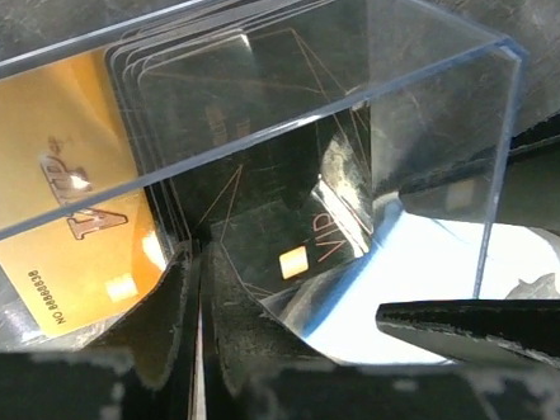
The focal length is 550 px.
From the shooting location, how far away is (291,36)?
0.135 m

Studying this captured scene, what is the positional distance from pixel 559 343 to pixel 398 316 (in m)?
0.041

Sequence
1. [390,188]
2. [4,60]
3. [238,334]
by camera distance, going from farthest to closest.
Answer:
[390,188] > [4,60] > [238,334]

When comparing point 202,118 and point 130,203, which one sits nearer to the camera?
point 202,118

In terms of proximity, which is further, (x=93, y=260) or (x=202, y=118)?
(x=93, y=260)

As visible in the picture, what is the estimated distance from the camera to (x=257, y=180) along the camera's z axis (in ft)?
0.486

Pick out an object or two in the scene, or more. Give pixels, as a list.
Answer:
- box (423, 105)

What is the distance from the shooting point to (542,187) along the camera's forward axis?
0.461ft

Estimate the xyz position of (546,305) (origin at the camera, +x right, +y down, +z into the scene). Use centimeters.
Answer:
(5.1, 1.8, 11.4)

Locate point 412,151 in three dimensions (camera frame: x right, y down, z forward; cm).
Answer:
(4.1, -1.9, 18.2)

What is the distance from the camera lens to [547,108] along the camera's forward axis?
21.6 cm

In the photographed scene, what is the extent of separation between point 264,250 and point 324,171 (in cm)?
2.8

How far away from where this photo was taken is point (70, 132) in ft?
0.418

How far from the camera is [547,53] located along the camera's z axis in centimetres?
19.8

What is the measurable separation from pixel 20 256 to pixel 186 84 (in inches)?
2.74

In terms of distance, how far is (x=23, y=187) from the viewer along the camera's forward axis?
0.422 ft

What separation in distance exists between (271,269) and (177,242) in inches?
1.16

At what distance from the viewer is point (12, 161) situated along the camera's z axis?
0.126m
